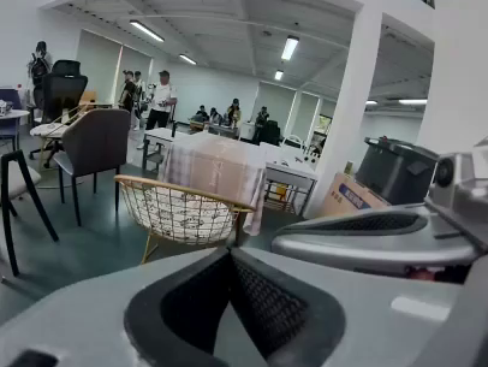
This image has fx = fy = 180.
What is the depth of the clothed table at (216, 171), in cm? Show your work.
Physical span ≈ 65.5 cm
Edge pixels: (169, 148), (262, 194)
Apparent span = √((262 − 169)² + (194 − 148)²) = 104 px
Distance from the camera = focal length × physical span / apparent span = 180 × 65.5 / 104 = 113.4 cm
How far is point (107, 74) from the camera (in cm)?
423.5
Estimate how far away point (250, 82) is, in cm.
505.3
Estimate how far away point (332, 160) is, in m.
1.676
